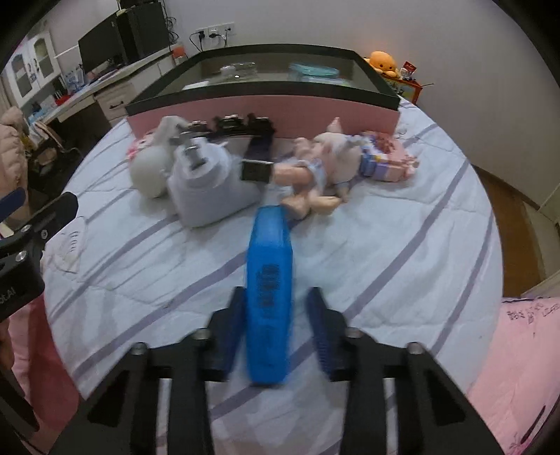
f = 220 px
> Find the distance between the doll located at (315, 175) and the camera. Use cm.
About 12.2 centimeters from the camera.
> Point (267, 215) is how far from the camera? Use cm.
12.3 centimeters from the camera.
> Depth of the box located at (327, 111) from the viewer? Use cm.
Roughly 15.8 centimeters from the viewpoint.
